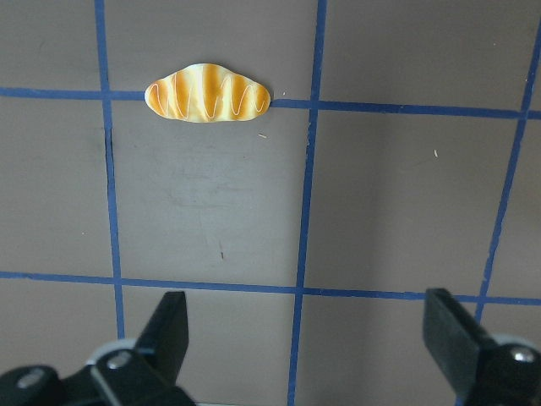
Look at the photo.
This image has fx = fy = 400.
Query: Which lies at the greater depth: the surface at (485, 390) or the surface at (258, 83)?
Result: surface at (258, 83)
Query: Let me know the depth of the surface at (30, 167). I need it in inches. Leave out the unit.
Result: 18.8
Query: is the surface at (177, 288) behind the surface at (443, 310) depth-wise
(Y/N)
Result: Y
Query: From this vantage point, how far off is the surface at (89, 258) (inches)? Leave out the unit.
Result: 20.1
